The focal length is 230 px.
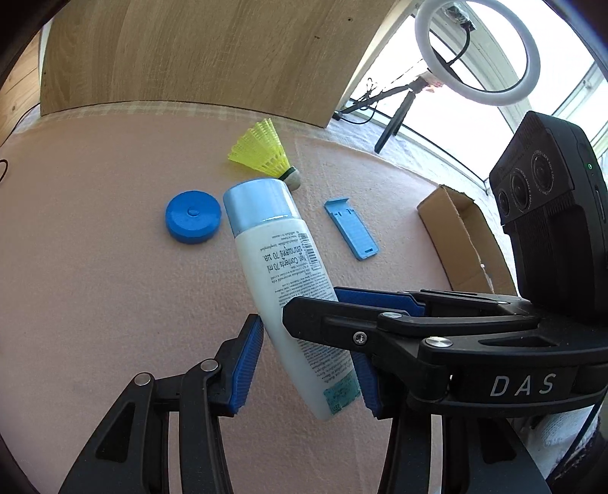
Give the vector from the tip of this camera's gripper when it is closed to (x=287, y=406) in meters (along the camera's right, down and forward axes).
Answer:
(-0.013, 0.076, 0.019)

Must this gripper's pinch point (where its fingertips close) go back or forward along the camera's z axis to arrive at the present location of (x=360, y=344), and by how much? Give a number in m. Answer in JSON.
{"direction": "back", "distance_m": 0.051}

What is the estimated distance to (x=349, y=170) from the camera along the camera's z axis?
1.075ft

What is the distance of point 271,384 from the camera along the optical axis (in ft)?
0.505

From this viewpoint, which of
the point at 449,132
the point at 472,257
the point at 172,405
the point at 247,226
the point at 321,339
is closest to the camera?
the point at 172,405

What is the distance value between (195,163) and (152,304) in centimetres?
15.6

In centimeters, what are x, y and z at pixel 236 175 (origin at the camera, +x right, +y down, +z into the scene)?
(-7.4, -8.9, 23.2)

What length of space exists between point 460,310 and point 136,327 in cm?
20.9

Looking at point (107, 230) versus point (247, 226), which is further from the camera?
point (107, 230)

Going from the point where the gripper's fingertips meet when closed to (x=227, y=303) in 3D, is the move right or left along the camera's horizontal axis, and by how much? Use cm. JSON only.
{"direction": "left", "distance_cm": 5.9}

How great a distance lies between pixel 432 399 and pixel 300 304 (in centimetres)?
6.5

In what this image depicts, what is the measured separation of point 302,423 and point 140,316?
145 mm

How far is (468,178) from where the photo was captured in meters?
0.758

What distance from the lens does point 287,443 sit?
5.30 inches

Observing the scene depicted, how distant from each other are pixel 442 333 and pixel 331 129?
0.412 metres

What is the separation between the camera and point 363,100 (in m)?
0.403

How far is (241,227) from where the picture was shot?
0.390 ft

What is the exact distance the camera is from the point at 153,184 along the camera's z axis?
0.185 m

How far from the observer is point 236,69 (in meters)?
0.242

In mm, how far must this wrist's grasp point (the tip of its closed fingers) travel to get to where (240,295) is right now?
70

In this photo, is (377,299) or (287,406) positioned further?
(287,406)

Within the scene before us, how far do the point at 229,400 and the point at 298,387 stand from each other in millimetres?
57

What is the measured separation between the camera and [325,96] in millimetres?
316

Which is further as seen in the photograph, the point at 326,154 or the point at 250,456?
the point at 326,154

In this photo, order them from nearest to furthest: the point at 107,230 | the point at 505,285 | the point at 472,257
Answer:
the point at 107,230 < the point at 472,257 < the point at 505,285

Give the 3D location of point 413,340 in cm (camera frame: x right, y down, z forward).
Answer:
(3.4, 2.6, 6.5)

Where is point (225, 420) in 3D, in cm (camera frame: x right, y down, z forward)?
(-5.6, 11.3, 12.8)
